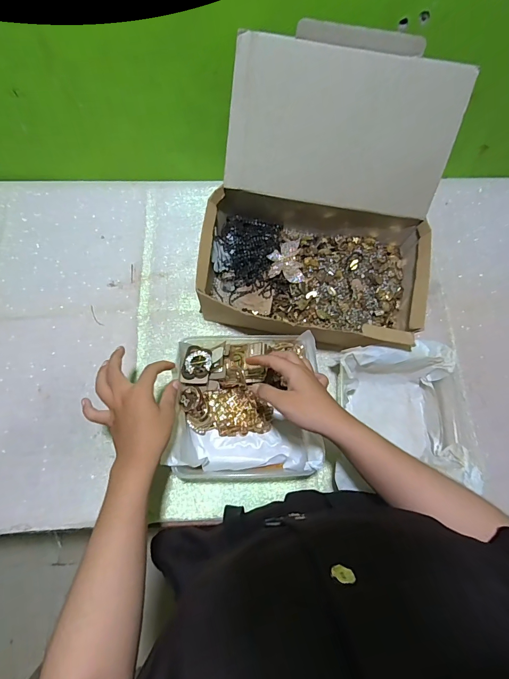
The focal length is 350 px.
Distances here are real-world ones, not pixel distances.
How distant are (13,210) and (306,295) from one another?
21.83 inches

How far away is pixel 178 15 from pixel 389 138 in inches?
12.79

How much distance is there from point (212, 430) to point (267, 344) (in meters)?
0.159

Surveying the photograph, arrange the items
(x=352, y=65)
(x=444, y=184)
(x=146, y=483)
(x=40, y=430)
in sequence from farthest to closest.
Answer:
(x=444, y=184) > (x=40, y=430) > (x=352, y=65) > (x=146, y=483)

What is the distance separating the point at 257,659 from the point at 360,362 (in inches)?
15.26

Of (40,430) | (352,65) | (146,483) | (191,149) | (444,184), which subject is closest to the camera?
(146,483)

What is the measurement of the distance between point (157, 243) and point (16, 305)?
0.851 feet

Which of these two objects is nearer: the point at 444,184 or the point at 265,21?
the point at 265,21

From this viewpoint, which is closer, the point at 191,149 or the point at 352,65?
the point at 352,65

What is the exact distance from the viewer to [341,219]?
58.5 cm

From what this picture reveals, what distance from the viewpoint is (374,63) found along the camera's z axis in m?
0.455

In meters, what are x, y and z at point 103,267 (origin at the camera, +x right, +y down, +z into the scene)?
(-0.265, -0.127, 0.622)

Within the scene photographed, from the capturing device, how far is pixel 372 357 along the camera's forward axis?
1.678 ft

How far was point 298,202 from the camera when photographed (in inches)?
22.22

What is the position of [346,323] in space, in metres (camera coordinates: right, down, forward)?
(0.146, -0.025, 0.562)

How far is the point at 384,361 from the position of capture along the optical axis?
0.513m

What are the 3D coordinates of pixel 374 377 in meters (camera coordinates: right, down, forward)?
(0.193, 0.062, 0.573)

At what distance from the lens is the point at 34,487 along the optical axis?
50.5 cm

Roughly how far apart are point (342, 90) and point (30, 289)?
577 millimetres

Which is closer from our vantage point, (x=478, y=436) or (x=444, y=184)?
(x=478, y=436)

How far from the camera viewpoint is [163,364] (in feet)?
1.472

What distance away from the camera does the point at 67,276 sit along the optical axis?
0.616 meters

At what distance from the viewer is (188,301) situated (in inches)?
24.04
